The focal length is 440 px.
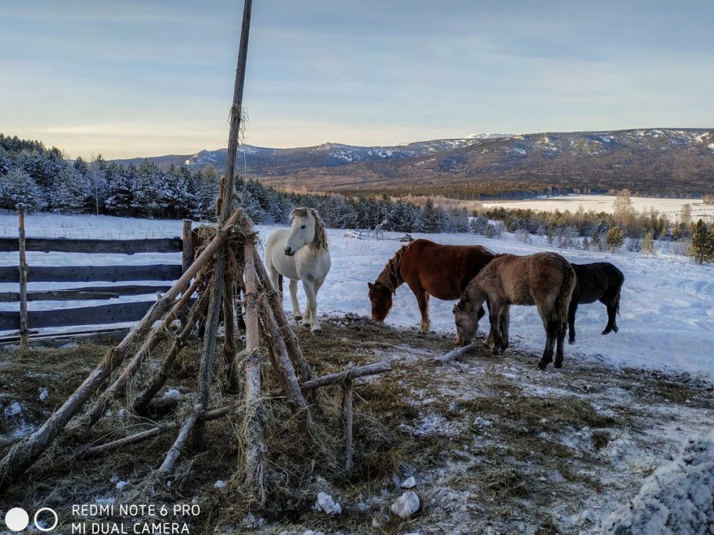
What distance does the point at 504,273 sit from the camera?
760 centimetres

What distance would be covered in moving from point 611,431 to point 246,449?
361cm

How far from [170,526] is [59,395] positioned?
9.28 feet

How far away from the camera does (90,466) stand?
11.8 ft

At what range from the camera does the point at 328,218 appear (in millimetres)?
59578

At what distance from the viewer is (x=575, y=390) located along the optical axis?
5.82 m

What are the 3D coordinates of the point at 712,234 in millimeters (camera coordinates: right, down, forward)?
(29476, -2758, 35960)

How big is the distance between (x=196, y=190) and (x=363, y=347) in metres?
38.5

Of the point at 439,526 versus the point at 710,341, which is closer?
the point at 439,526

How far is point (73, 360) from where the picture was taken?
589 centimetres

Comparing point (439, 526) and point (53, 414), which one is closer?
point (439, 526)

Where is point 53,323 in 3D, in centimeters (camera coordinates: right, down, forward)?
(-487, 90, 709)

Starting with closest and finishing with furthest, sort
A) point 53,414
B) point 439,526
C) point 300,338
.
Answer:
point 439,526 → point 53,414 → point 300,338

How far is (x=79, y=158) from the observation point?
132ft

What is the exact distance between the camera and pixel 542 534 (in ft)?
9.10

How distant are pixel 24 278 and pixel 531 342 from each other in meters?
8.90

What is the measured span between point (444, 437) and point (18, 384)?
15.3 feet

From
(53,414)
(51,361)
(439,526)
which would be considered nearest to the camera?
(439,526)

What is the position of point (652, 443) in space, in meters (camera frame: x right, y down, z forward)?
(2.86, 1.70, 4.18)

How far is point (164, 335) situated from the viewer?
396cm

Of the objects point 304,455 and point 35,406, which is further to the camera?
point 35,406

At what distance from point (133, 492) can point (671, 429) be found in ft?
16.9

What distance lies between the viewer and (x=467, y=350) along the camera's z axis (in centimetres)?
764
